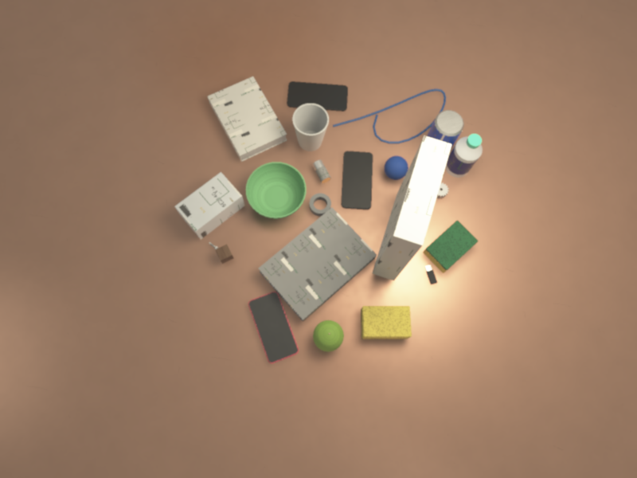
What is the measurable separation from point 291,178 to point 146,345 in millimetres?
492

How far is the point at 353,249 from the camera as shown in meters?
1.110

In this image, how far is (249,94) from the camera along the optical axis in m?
1.223

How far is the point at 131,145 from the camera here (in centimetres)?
120.7

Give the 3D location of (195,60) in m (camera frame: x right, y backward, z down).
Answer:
(-0.317, -1.284, -0.460)

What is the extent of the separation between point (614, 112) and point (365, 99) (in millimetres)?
637

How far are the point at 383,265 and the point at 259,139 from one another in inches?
16.76

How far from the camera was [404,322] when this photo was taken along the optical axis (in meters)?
1.061

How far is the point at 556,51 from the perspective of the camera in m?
1.326

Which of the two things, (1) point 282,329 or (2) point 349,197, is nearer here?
(1) point 282,329

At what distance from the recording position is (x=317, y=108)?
1149mm

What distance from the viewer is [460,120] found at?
1115 mm

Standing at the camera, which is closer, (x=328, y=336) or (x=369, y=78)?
(x=328, y=336)

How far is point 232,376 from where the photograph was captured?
1055mm

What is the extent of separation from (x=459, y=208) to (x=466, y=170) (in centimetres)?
9.1

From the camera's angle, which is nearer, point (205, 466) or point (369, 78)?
point (205, 466)

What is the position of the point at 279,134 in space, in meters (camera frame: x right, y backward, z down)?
(-0.094, -1.193, -0.250)
